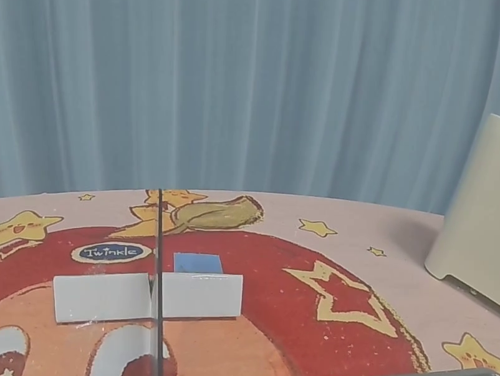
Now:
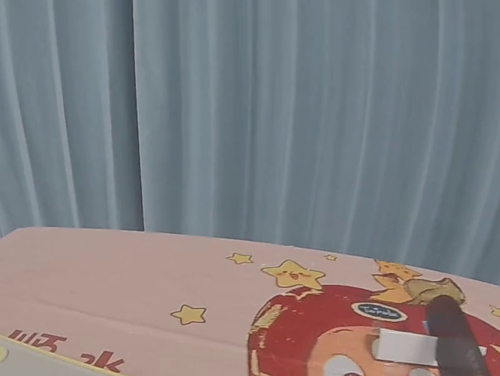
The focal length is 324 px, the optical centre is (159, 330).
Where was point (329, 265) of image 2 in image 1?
[77, 207]
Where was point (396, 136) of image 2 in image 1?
[213, 61]
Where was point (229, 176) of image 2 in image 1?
[35, 133]
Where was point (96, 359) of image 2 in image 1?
out of view
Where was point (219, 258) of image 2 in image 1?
out of view
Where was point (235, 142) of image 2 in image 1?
[35, 95]
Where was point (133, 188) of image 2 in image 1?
out of view
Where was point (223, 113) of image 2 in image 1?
[17, 65]
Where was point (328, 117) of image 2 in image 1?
[132, 50]
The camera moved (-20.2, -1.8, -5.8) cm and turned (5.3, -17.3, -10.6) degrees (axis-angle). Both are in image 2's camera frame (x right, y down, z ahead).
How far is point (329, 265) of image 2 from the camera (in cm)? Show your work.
Match in image 1: (77, 207)
Lens distortion: too large to triangulate
Depth ≈ 42.3 cm
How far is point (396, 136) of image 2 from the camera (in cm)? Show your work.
Match in image 1: (213, 61)
Lens distortion: too large to triangulate
Depth ≈ 65.7 cm
